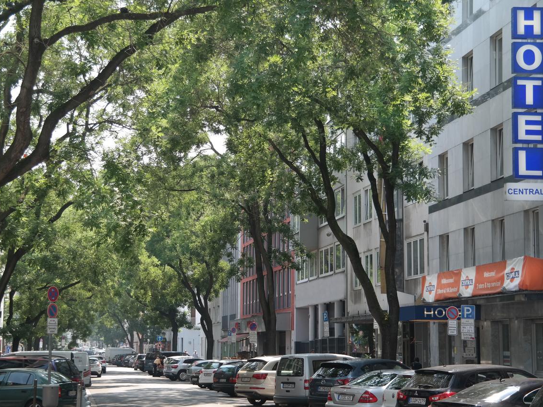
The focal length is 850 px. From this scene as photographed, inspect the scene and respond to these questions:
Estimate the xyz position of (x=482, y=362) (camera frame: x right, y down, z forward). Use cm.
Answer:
(715, 542, 2887)

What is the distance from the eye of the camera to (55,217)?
104 feet

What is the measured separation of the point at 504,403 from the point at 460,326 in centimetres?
1710

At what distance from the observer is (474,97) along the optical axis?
1154 inches

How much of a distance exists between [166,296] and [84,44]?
4754 centimetres

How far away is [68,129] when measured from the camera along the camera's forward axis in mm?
23421

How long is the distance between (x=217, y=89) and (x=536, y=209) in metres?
11.6

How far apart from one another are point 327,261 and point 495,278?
74.3 feet

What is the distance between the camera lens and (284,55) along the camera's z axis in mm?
16780

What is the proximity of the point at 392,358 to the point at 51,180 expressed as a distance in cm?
1091

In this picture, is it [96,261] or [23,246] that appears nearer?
[23,246]

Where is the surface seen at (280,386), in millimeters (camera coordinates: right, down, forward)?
(262, 5281, 24577)

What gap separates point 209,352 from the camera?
62744 mm

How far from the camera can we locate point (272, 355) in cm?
3150

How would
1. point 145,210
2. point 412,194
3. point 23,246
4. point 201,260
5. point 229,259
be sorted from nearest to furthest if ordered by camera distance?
point 145,210 < point 412,194 < point 23,246 < point 229,259 < point 201,260

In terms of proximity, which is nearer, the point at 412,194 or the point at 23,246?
the point at 412,194

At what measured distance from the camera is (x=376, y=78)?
18363 mm

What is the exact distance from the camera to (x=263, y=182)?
29.9m

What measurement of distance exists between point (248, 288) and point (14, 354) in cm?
4647

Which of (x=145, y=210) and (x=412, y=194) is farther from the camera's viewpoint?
(x=412, y=194)

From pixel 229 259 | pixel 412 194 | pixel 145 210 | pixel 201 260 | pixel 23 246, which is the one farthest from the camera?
pixel 201 260

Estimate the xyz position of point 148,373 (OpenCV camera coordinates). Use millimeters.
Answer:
(-10167, 14069, 70305)

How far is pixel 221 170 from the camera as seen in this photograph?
3162cm
